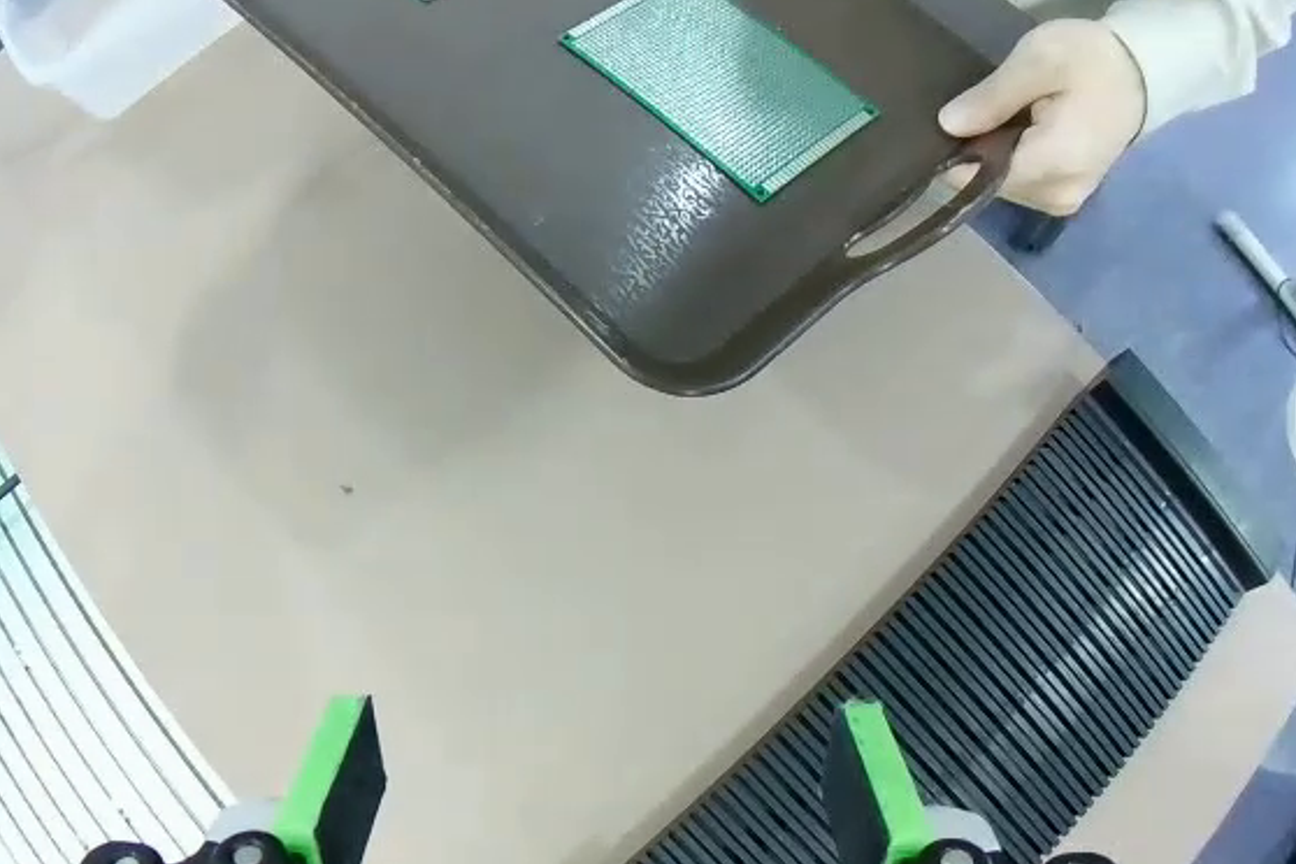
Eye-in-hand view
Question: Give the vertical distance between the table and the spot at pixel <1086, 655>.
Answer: 16 mm.

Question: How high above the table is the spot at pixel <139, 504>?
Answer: 0 mm.

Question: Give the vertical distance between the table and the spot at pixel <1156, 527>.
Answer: 17 mm.

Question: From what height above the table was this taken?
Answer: 475 mm.

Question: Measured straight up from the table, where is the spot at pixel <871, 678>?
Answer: 16 mm.

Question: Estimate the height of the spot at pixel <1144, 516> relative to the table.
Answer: 18 mm.

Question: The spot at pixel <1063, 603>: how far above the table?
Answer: 16 mm.

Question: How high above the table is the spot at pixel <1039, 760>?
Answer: 16 mm.

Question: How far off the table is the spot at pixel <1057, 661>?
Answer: 17 mm.

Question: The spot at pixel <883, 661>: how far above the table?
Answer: 15 mm.

